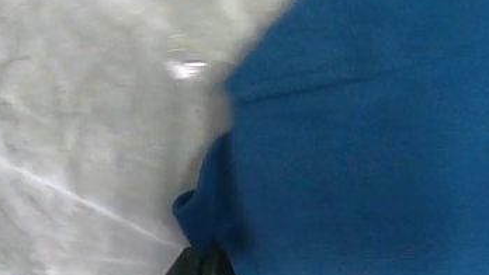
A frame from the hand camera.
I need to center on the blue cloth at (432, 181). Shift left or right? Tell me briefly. From what I can see, right.
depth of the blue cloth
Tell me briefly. 0.125 m, roughly.
